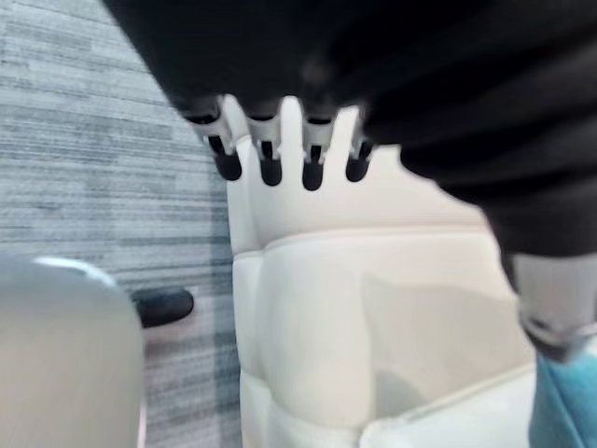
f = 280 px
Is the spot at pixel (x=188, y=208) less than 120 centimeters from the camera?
yes
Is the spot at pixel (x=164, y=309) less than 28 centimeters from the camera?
no
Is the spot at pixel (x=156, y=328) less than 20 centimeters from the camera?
no
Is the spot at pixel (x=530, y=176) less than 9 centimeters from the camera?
yes
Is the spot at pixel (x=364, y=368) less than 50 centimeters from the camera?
yes
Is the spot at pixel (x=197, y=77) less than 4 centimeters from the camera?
no
